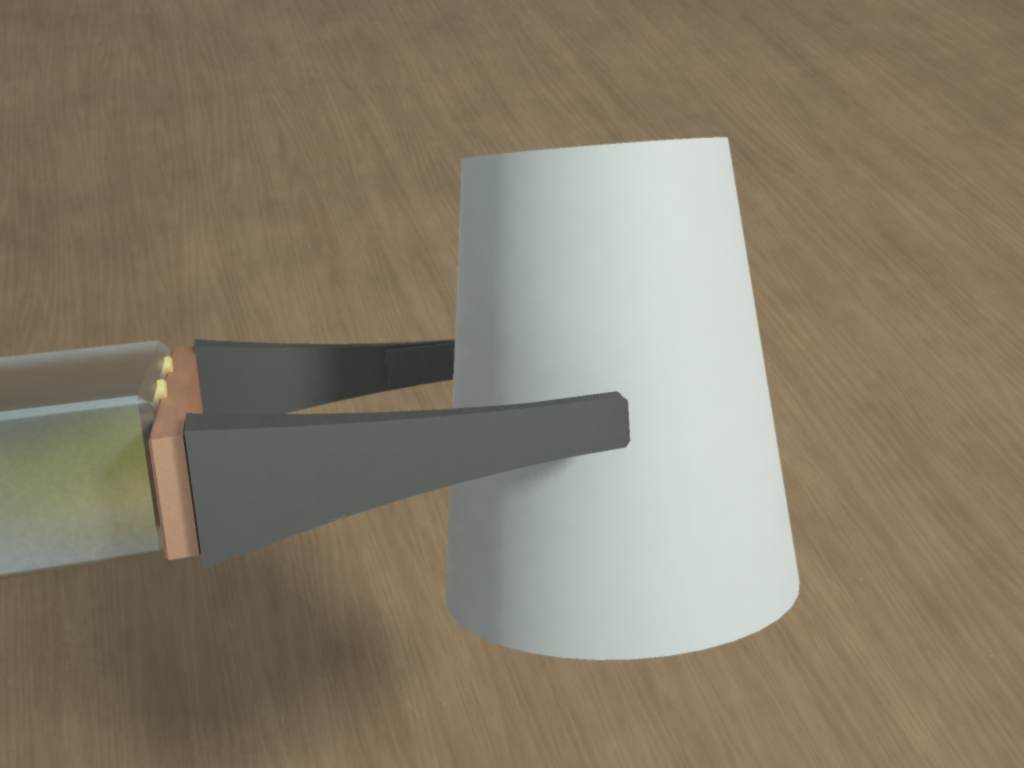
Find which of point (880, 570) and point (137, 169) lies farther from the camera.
point (137, 169)
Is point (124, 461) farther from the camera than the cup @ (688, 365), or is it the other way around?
the cup @ (688, 365)
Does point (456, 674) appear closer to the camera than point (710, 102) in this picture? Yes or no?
yes
